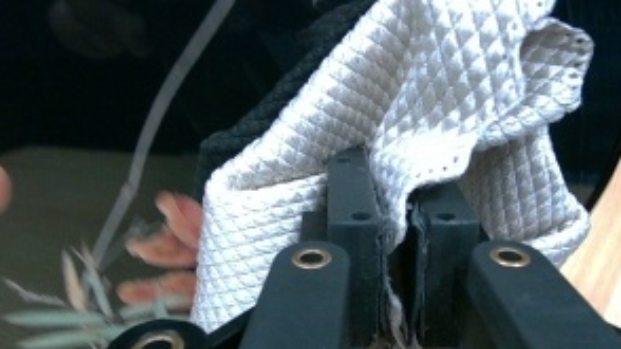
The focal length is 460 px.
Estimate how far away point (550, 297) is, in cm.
6.5
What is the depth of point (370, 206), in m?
0.083
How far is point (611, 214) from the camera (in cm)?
21.4
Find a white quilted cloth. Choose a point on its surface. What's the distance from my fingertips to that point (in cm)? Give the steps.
Where the fingertips would meet: at (370, 181), depth: about 10.8 cm
White quilted cloth: at (442, 87), depth: about 8.9 cm
Forward = object depth - fingertip depth = 8.9 - 10.8 = -1.9 cm
Right of the fingertips: about 1.3 cm
Down from the fingertips: about -1.7 cm
Straight-line distance = sqrt(forward^2 + right^2 + down^2) = sqrt((-1.9)^2 + 1.3^2 + (-1.7)^2) = 2.9 cm
